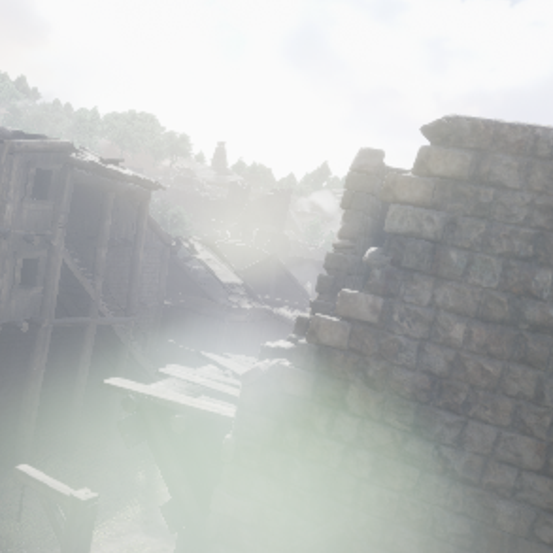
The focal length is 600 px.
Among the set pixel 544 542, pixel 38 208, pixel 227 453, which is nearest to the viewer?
pixel 544 542

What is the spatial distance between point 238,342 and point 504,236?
88.0 ft

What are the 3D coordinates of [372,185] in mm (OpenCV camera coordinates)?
(1882, -1777, 12204)

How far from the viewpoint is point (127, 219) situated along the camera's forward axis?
1037 inches

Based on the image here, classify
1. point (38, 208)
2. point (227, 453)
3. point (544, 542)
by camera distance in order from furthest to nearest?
point (38, 208), point (227, 453), point (544, 542)

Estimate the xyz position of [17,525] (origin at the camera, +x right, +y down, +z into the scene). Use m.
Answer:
(-7.16, 6.90, 16.06)

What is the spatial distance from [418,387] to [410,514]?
1.70 metres

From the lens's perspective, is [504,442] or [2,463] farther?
[2,463]

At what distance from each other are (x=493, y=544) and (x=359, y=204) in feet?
22.1

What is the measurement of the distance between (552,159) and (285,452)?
516 cm

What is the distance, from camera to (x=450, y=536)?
25.9ft

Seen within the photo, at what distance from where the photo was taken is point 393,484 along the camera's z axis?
8117 mm

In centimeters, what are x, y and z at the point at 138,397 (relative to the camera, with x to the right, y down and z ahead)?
(-229, 201, 978)

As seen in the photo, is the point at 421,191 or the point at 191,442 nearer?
the point at 421,191

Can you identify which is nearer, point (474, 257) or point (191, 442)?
point (474, 257)

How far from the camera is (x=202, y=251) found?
34.9 meters

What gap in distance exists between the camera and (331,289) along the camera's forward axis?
11.9m

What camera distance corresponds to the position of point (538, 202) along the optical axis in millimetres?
7582

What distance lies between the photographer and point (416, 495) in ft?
26.3

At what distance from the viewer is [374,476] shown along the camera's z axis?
8.19 meters

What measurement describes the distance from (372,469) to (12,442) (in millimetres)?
16686

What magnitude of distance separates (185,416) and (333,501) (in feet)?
8.56

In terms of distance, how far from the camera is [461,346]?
786 centimetres
